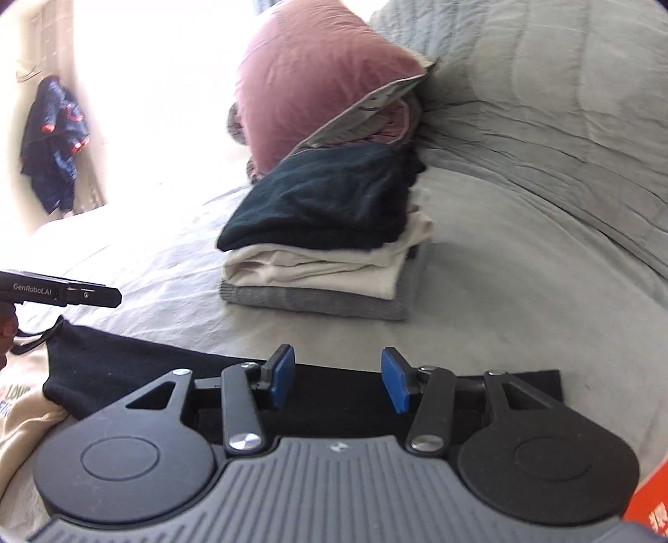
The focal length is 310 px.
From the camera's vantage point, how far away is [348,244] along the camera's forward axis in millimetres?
231

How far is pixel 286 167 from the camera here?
322 mm

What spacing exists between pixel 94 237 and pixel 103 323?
625 millimetres

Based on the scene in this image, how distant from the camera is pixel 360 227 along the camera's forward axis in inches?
8.46

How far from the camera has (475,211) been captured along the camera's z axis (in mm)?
377

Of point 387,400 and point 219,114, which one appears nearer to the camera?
point 387,400

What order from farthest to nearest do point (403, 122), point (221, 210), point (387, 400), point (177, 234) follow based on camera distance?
point (403, 122) → point (221, 210) → point (177, 234) → point (387, 400)

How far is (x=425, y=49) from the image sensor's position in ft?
2.141

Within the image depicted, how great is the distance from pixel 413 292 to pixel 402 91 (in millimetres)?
594

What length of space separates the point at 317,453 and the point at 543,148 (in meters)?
0.493

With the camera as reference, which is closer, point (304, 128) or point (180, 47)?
point (304, 128)

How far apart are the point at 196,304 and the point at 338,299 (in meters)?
0.170

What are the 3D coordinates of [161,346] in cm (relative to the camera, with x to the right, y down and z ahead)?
(-16.7, 6.6, 25.8)

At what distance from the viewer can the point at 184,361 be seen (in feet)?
0.785

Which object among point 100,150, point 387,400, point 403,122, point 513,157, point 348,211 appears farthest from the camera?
point 100,150

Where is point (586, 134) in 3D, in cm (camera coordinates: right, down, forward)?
(32.1, -18.5, 27.1)

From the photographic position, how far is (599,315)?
0.620ft

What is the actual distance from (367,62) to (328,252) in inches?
16.35

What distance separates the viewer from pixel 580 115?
26.3 centimetres

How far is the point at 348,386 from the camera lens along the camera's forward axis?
197mm

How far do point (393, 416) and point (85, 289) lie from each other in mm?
269

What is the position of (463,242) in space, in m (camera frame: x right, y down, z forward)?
(0.142, -0.039, 0.328)
